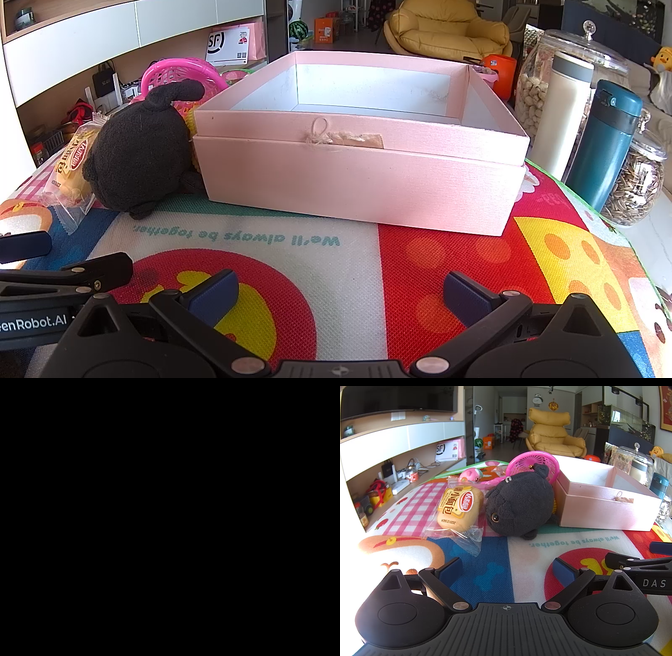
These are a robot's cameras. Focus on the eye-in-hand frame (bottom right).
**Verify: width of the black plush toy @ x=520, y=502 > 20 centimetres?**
No

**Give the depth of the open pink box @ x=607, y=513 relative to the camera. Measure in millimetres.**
189 millimetres

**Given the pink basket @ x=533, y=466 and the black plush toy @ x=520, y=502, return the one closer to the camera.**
The black plush toy

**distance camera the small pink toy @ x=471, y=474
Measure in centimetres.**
27.2 centimetres

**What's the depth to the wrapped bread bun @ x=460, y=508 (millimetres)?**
179 millimetres

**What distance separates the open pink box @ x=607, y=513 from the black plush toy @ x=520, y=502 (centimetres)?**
13.3 centimetres

